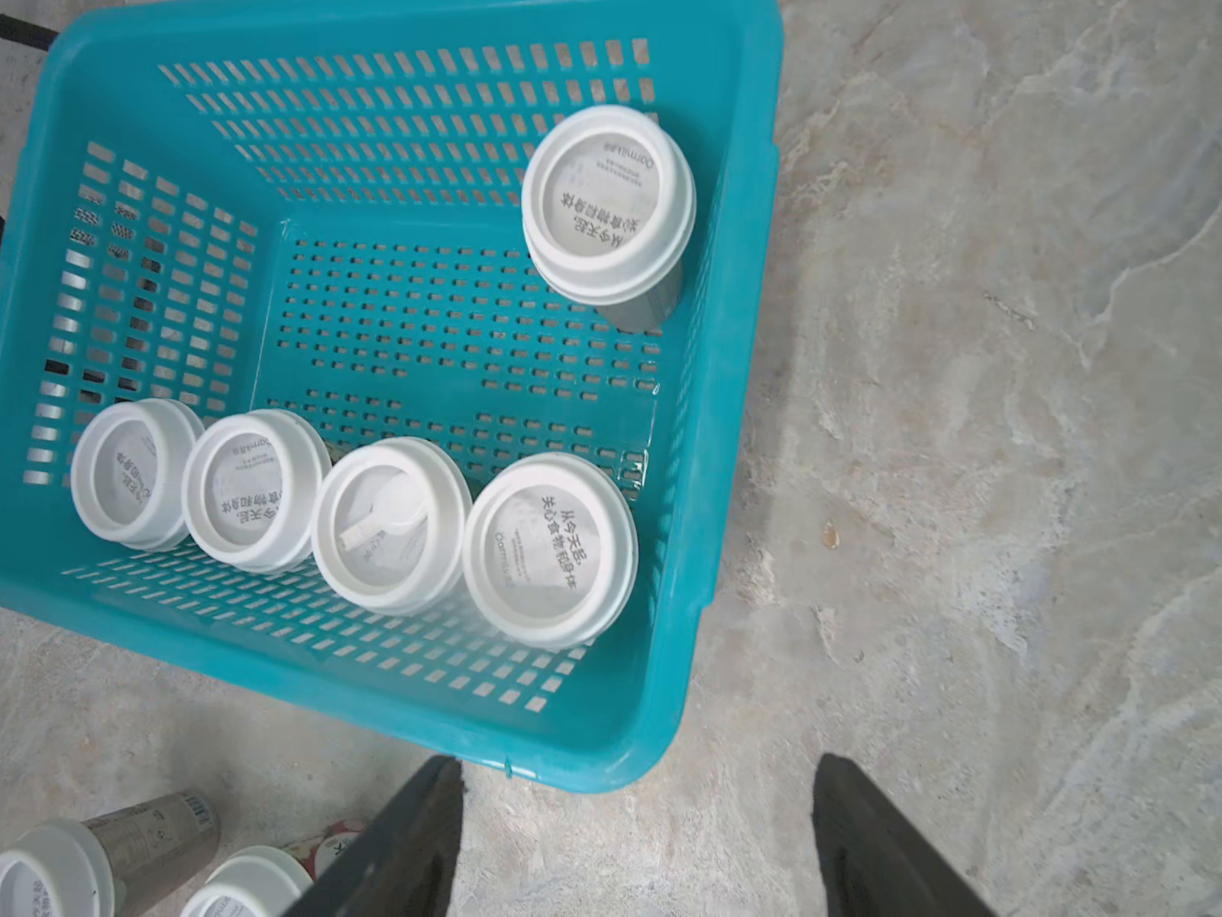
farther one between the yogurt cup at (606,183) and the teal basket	the teal basket
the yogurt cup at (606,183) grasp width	7.1 centimeters
